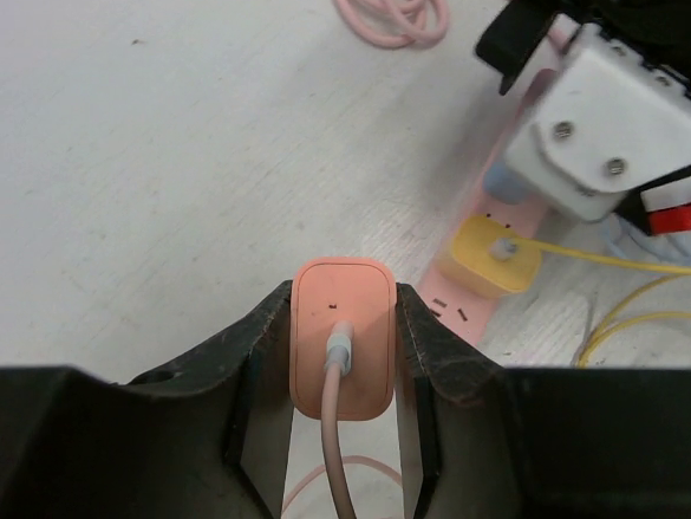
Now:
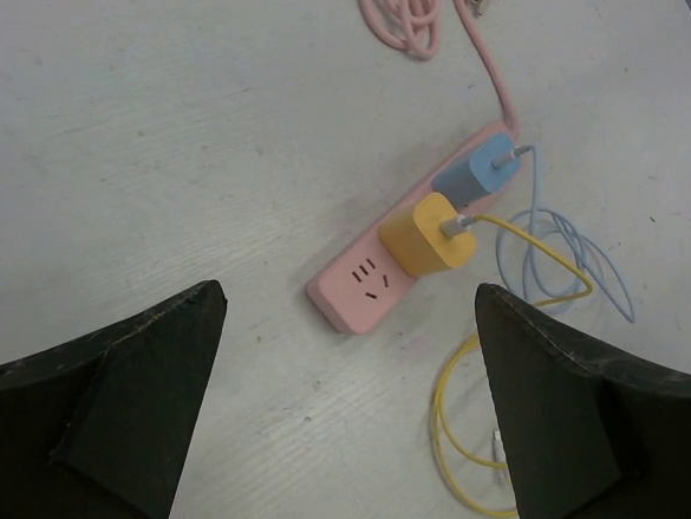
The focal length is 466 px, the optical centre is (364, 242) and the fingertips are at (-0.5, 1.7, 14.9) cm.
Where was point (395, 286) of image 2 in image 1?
[474, 316]
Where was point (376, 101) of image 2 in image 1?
[398, 115]
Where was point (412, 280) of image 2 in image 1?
[493, 300]
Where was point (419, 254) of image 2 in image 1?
[481, 284]
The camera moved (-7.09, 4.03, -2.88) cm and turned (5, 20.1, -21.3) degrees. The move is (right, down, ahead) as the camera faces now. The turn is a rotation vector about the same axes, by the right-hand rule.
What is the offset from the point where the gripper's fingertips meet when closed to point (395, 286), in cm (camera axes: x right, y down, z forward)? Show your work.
In image 1: (474, 316)
Lens distortion: small
With the camera's turn undone = (474, 316) rotated by (-5, -20.1, 21.3) degrees = (270, 362)
Parallax in x = 270 − 395 = -125 px
Pixels from centre = 270 − 364 = -94 px
Depth = (focal length × move right − pixels from centre × move ahead) / parallax = (466 × (-7.09) − (-94) × (-2.88)) / (-125) = (-3303.94 − 270.72) / (-125) = -3574.66 / (-125) = 28.6 cm
Right of the camera = (x − centre x) × depth / focal length = (395 − 364) × 28.6 / 466 = 1.9 cm
Down from the camera = (y − centre y) × depth / focal length = (286 − 242) × 28.6 / 466 = 2.7 cm
From the fingertips = (right, down, depth) − fingertips = (1.9, 2.7, 28.6) − (-0.5, 1.7, 14.9) = (2.4, 1.0, 13.7) cm
Between the fingers? no
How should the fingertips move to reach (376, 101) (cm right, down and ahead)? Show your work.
In image 1: (398, 115)
Lens distortion: small
With the camera's turn undone = (398, 115) rotated by (-5, -20.1, 21.3) degrees = (273, 146)
Parallax in x = 273 − 376 = -103 px
Pixels from centre = 273 − 364 = -91 px
Depth = (focal length × move right − pixels from centre × move ahead) / parallax = (466 × (-7.09) − (-91) × (-2.88)) / (-103) = (-3303.94 − 262.08) / (-103) = -3566.02 / (-103) = 34.6 cm
Right of the camera = (x − centre x) × depth / focal length = (376 − 364) × 34.6 / 466 = 0.9 cm
Down from the camera = (y − centre y) × depth / focal length = (101 − 242) × 34.6 / 466 = -10.5 cm
From the fingertips = (right, down, depth) − fingertips = (0.9, -10.5, 34.6) − (-0.5, 1.7, 14.9) = (1.4, -12.2, 19.7) cm
Between the fingers? no
